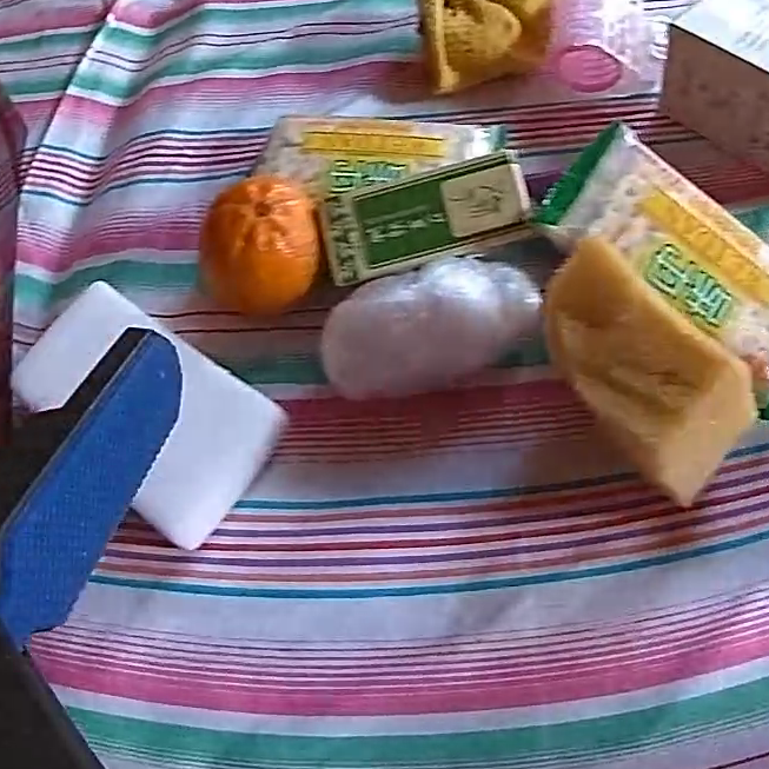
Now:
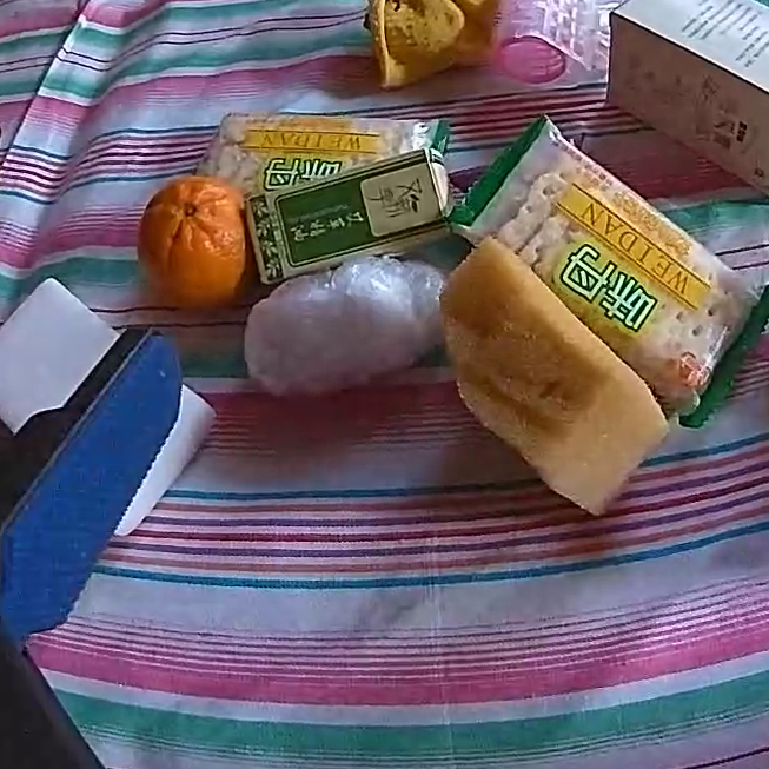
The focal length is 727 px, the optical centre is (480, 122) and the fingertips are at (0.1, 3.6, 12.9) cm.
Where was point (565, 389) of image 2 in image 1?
[682, 377]
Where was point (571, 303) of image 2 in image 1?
[664, 298]
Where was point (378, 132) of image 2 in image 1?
[441, 136]
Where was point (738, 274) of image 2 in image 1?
out of view
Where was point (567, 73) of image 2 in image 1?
[620, 82]
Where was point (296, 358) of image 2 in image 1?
[379, 361]
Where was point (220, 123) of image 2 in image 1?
[273, 125]
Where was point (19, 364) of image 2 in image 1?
[60, 370]
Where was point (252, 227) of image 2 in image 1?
[325, 229]
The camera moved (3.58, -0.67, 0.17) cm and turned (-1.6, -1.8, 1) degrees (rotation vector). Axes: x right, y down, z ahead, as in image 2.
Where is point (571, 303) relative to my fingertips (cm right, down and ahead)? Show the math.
Same point in image 1: (664, 298)
Lens distortion: small
Corrected for the turn = (664, 298) rotated by (1.6, 1.8, -1) degrees = (690, 275)
Disparity in x = 690 − 571 = 119 px
Pixels from centre = 690 − 480 = 210 px
Depth = (focal length × move right − pixels from centre × move ahead) / disparity = (727 × 3.58 − 210 × 0.17) / 119 = (2602.66 − 35.7) / 119 = 2566.96 / 119 = 21.6 cm
Right of the camera ≈ 2.8 cm
Down from the camera ≈ 5.5 cm
Offset = (right, down, depth) − fingertips = (2.8, 5.5, 21.6) − (0.1, 3.6, 12.9) = (2.7, 1.9, 8.7) cm
If I closed now, would that point be between the fingertips? no
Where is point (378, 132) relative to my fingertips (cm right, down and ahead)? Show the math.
Same point in image 1: (441, 136)
Lens distortion: small
Corrected for the turn = (441, 136) rotated by (1.6, 1.8, -1) degrees = (464, 116)
Disparity in x = 464 − 378 = 86 px
Pixels from centre = 464 − 480 = -16 px
Depth = (focal length × move right − pixels from centre × move ahead) / disparity = (727 × 3.58 − (-16) × 0.17) / 86 = (2602.66 − (-2.72)) / 86 = 2605.38 / 86 = 30.3 cm
Right of the camera = (x − centre x) × depth / focal length = (378 − 480) × 30.3 / 727 = -4.3 cm
Down from the camera = (y − centre y) × depth / focal length = (132 − 122) × 30.3 / 727 = 0.4 cm
Offset = (right, down, depth) − fingertips = (-4.3, 0.4, 30.3) − (0.1, 3.6, 12.9) = (-4.4, -3.2, 17.4) cm
If I closed now, would that point be between the fingertips? no
